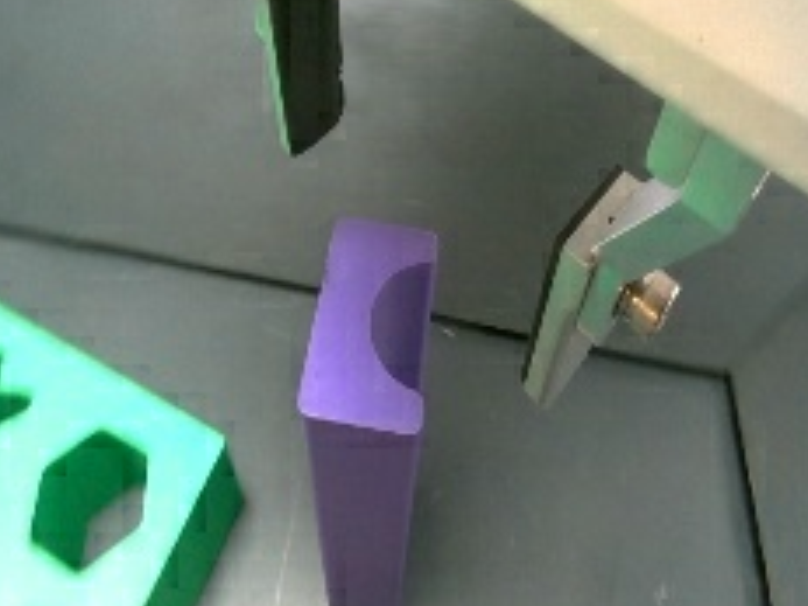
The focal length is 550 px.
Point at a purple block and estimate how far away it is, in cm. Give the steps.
Pixel: (362, 404)
Endpoints: (300, 414), (422, 424)
Size in pixels = sqrt((422 - 300)^2 + (424 - 414)^2) = 122 px
Real size: about 3.4 cm
Depth = focal length * real size / size in pixels = 550 * 3.4 / 122 = 15.3 cm
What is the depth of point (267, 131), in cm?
34.2
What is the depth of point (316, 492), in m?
0.184
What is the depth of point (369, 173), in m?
0.339
